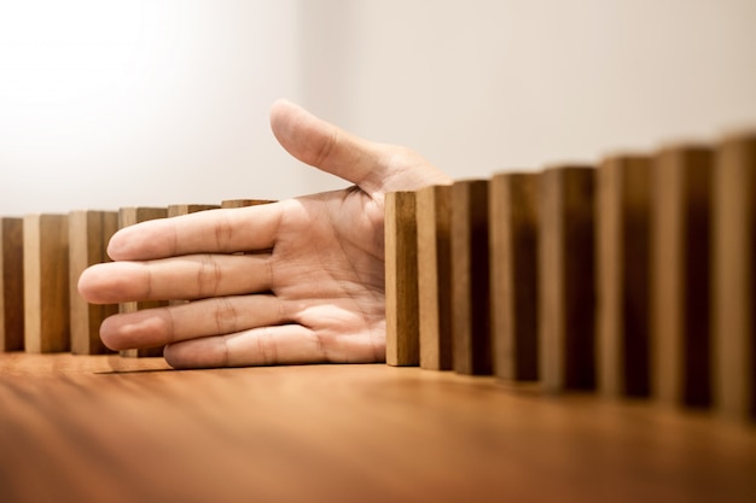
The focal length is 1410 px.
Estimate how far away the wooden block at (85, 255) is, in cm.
63.6
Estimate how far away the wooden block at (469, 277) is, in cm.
48.6
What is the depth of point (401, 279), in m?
0.521
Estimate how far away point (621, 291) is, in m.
0.427
